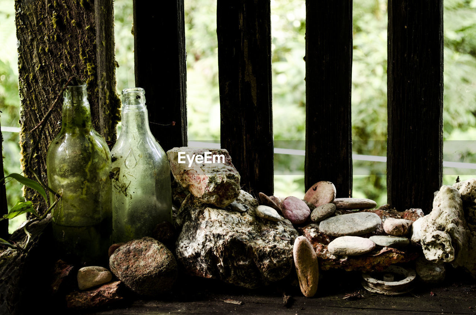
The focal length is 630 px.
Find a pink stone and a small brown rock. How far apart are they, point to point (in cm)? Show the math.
Pink stone: pixel (295, 210), depth: about 87.8 cm
Small brown rock: pixel (306, 266), depth: about 78.0 cm
Gap in the image plane: about 6.1 cm
Depth gap = 87.8 - 78.0 = 9.8 cm
Straight-line distance = sqrt(gap in the image plane^2 + depth gap^2) = sqrt(6.1^2 + 9.8^2) = 11.5 cm
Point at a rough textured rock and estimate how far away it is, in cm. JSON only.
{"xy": [234, 245], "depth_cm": 77.4}
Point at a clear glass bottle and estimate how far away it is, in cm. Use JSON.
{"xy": [80, 182], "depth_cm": 81.4}
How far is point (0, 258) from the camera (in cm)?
75.4
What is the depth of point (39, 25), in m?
0.900
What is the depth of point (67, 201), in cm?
81.5
